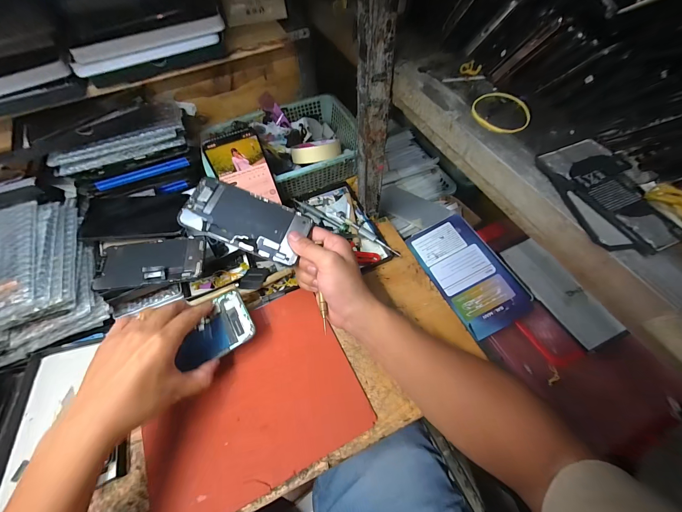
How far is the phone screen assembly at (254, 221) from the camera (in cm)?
34.6
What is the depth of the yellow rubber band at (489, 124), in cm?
26.0
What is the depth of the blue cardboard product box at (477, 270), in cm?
44.1
